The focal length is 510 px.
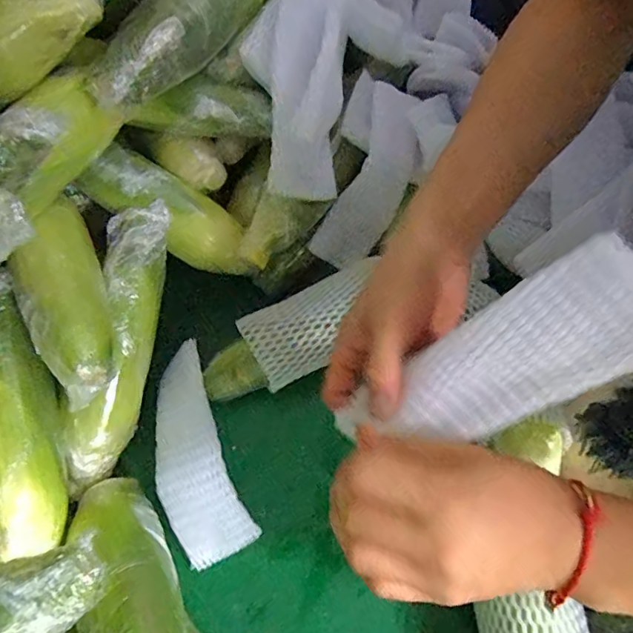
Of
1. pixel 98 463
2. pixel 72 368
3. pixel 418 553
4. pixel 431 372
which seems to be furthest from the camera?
pixel 98 463

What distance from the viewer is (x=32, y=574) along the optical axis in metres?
0.209

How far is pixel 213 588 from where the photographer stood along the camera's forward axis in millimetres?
417

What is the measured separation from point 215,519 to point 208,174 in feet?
0.982

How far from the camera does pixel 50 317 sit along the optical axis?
13.74 inches

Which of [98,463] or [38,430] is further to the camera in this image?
[98,463]

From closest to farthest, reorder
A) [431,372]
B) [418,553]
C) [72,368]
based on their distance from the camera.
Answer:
[418,553] < [431,372] < [72,368]

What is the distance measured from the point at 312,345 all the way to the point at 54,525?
0.773 ft

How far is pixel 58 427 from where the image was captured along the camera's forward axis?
394 millimetres

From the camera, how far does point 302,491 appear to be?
17.85 inches

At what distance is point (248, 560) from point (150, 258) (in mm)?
266

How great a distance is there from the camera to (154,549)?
35.8 cm

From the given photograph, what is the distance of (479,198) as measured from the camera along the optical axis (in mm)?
326

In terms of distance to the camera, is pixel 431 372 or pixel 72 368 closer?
pixel 431 372

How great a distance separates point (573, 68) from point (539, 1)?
0.165 ft

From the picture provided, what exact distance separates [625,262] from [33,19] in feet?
1.258

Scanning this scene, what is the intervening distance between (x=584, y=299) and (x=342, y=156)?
29.9 cm

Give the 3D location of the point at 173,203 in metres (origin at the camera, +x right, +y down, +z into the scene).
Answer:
(-0.128, -0.101, 0.458)

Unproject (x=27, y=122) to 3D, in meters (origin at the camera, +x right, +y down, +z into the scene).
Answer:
(-0.176, -0.118, 0.311)

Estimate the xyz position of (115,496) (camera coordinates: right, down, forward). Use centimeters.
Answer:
(-15.3, 13.7, 39.0)

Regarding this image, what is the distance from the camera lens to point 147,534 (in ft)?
1.202

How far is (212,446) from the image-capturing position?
1.340 ft
